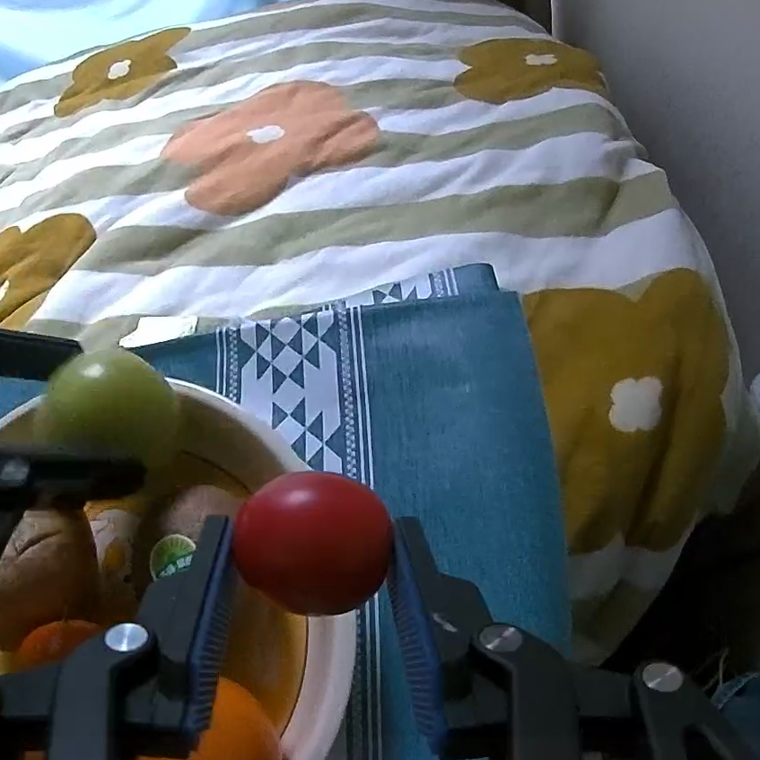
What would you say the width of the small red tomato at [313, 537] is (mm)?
33 mm
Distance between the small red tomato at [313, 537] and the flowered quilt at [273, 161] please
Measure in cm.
62.3 cm
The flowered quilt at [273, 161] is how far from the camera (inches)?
25.2 in
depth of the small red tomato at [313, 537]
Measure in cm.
10.4 cm
